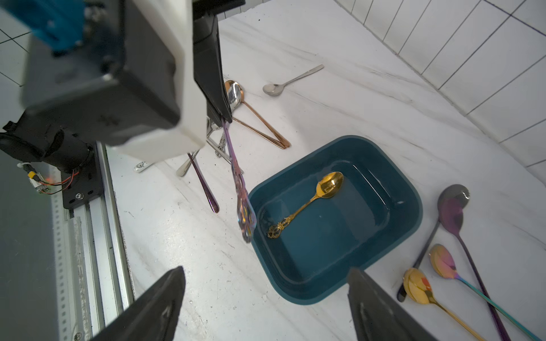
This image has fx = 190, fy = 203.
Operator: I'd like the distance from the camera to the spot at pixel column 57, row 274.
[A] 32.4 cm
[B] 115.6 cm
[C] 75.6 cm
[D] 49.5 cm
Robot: [A]
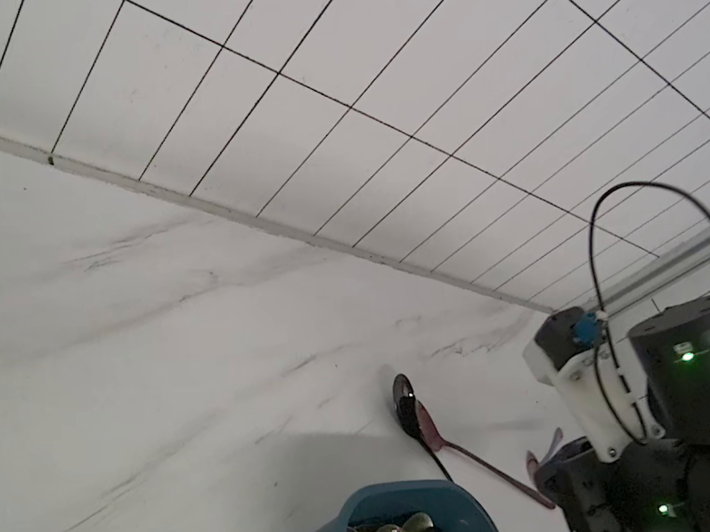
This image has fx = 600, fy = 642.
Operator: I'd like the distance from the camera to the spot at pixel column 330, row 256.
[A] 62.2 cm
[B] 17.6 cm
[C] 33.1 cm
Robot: [A]
